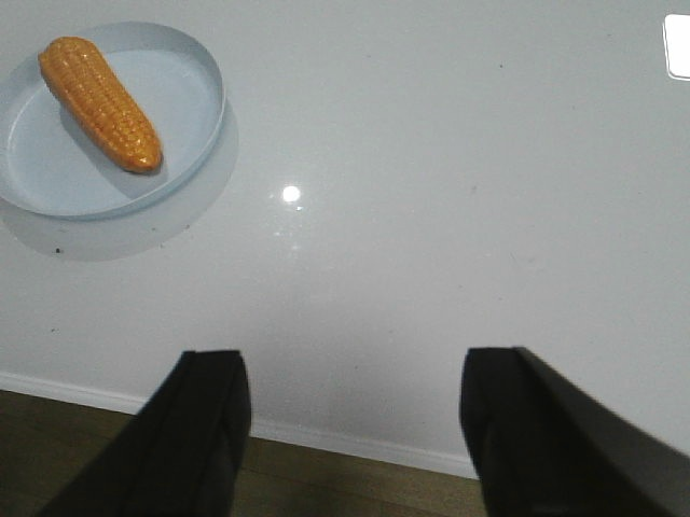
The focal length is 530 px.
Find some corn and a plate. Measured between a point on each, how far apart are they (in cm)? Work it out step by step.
Corn: at (78, 74), depth ≈ 38.4 cm
Plate: at (56, 175), depth ≈ 39.3 cm
Offset across the image ≈ 7.4 cm
Depth offset = 39.3 - 38.4 = 0.9 cm
Distance = √(offset across the image² + depth offset²) = √(7.4² + 0.9²) = 7.5 cm
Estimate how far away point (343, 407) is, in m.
0.309
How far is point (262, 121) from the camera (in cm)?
40.9
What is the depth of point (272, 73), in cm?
43.1
